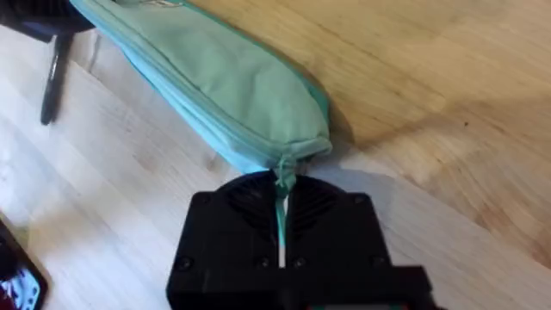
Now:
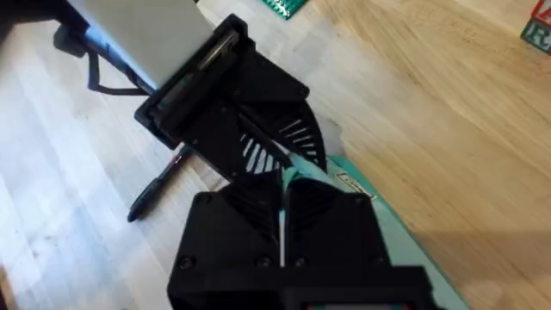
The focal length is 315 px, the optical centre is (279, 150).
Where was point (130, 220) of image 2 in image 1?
[44, 123]
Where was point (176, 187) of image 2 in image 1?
[68, 83]
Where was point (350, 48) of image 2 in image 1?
out of view
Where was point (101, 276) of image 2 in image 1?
[46, 178]
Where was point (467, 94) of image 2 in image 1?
out of view
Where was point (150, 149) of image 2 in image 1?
[41, 60]
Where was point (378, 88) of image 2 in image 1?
out of view
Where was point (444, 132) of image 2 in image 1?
out of view
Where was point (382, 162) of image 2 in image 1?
out of view
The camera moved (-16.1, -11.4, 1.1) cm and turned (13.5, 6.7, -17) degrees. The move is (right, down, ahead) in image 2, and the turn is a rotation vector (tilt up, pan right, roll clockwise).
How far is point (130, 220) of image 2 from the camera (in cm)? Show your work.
Match in image 1: (44, 123)
Lens distortion: small
With the camera's turn undone = (44, 123) rotated by (-13.5, -6.7, 17) degrees = (-4, 118)
Parallax in x = -4 − 130 = -134 px
Pixels from centre = -4 − 279 = -283 px
Depth = (focal length × move right − pixels from centre × move ahead) ÷ parallax = (315 × (-16.1) − (-283) × 1.1) ÷ (-134) = (-5071.5 − (-311.3)) ÷ (-134) = -4760.2 ÷ (-134) = 35.5 cm
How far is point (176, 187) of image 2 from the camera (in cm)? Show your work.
Match in image 1: (68, 83)
Lens distortion: small
With the camera's turn undone = (68, 83) rotated by (-13.5, -6.7, 17) degrees = (42, 89)
Parallax in x = 42 − 176 = -134 px
Pixels from centre = 42 − 279 = -237 px
Depth = (focal length × move right − pixels from centre × move ahead) ÷ parallax = (315 × (-16.1) − (-237) × 1.1) ÷ (-134) = (-5071.5 − (-260.7)) ÷ (-134) = -4810.8 ÷ (-134) = 35.9 cm
